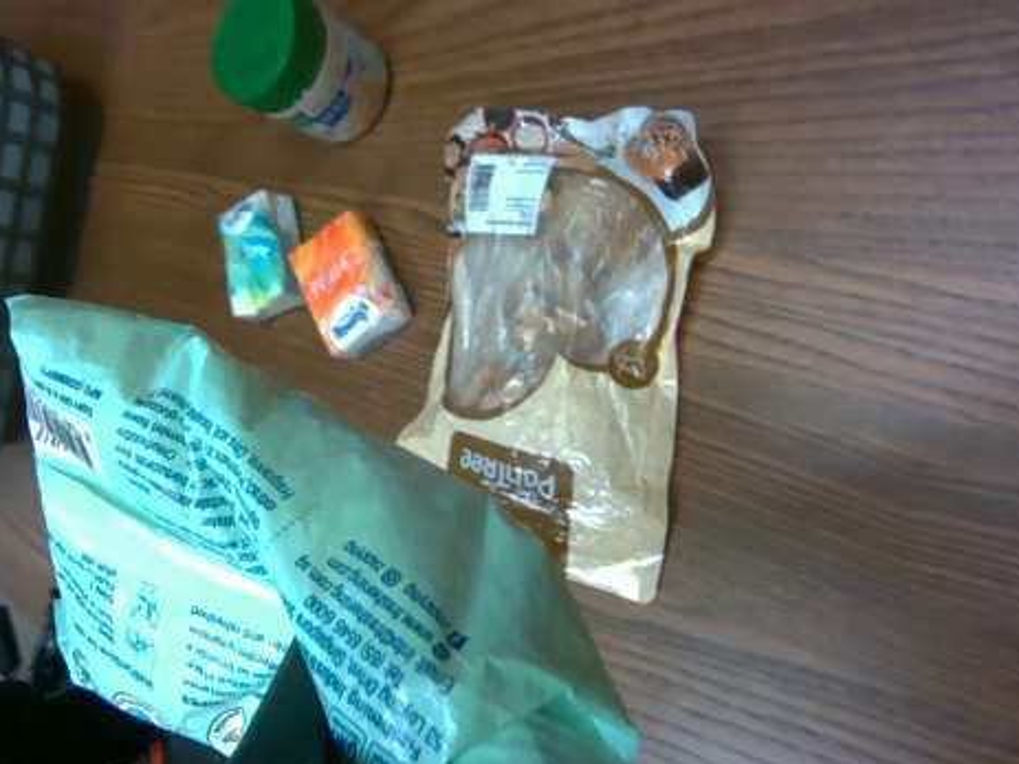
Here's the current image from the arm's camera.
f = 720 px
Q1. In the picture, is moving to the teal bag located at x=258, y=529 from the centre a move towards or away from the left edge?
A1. Towards.

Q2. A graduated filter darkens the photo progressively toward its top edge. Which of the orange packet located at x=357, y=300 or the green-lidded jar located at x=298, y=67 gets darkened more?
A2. The green-lidded jar.

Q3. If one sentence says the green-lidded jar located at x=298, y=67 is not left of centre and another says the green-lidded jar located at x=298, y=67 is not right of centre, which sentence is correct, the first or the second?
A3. The second.

